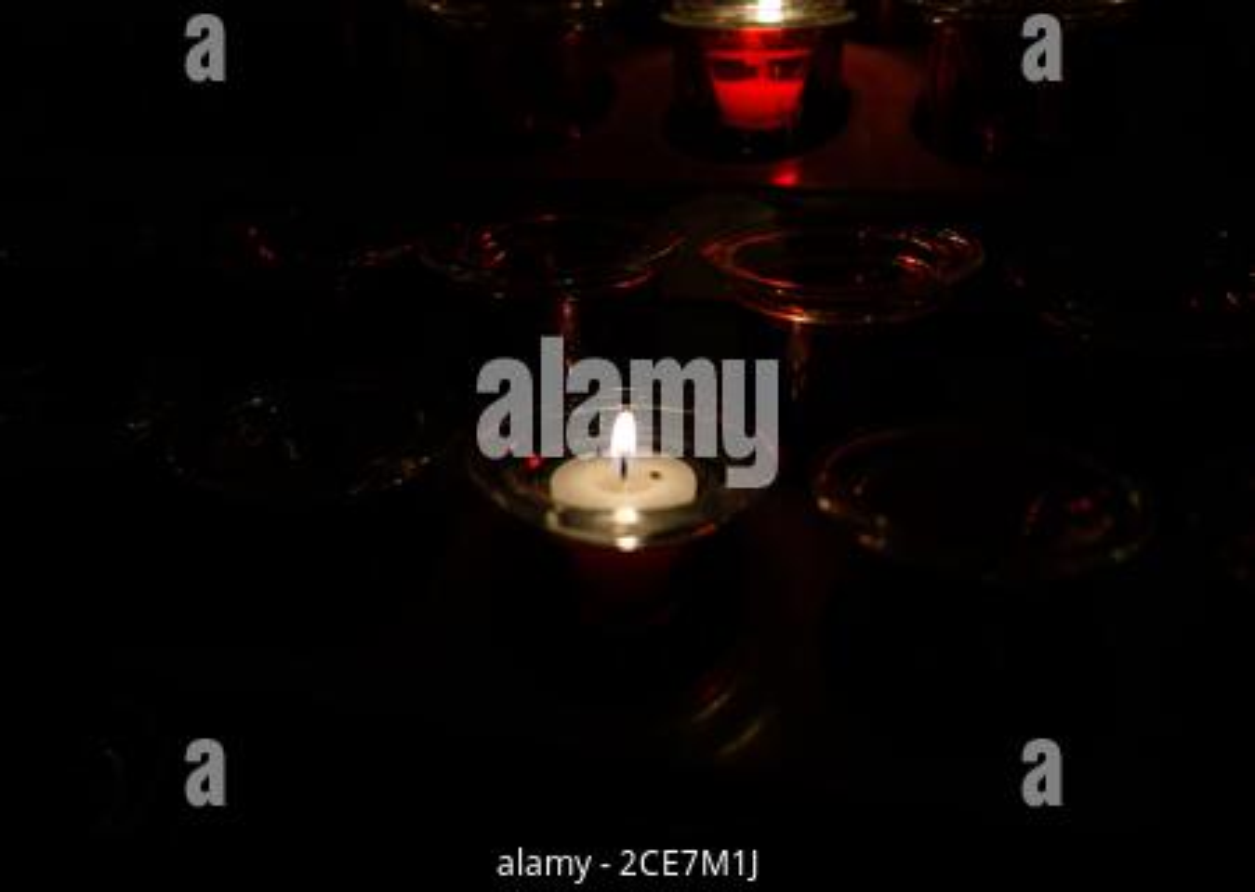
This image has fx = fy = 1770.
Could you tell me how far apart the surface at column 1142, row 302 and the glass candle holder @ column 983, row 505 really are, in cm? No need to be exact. 9 cm
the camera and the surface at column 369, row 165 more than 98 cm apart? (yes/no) No
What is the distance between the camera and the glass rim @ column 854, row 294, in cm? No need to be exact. 48 cm
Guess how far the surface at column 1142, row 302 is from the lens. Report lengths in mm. 499 mm
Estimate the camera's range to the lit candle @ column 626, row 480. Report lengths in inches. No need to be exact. 18 in
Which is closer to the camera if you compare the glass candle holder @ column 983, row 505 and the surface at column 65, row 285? The glass candle holder @ column 983, row 505
